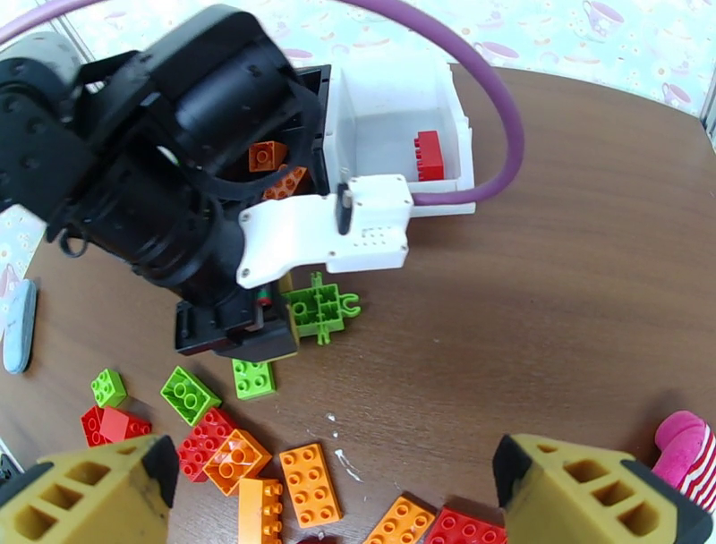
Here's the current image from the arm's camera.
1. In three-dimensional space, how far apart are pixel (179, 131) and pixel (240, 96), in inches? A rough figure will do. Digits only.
1
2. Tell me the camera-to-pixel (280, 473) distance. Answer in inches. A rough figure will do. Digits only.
10
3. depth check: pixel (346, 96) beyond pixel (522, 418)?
yes
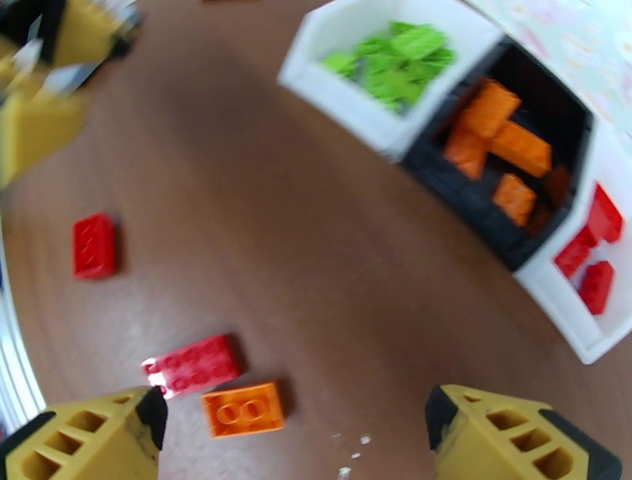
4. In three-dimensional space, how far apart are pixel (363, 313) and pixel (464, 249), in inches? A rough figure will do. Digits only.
4
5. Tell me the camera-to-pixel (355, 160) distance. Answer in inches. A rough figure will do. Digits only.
10
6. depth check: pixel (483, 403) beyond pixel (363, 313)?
no
